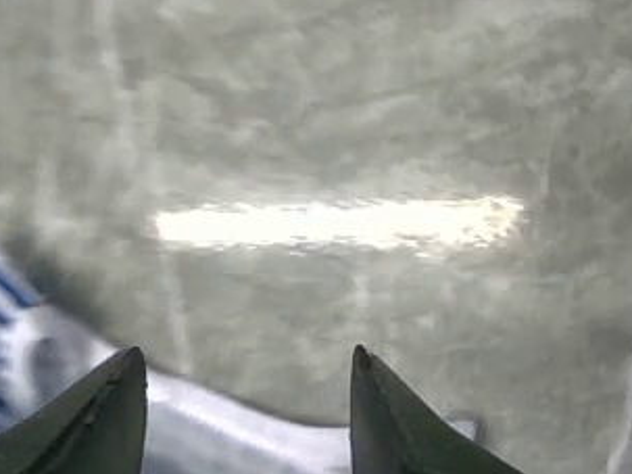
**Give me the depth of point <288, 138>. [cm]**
24.5 cm

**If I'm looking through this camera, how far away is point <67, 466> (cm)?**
9.2 cm

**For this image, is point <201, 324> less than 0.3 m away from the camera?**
yes

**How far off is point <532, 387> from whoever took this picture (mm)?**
217 mm

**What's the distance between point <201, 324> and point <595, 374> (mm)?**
118 mm

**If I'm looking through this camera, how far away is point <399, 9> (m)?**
0.230 m

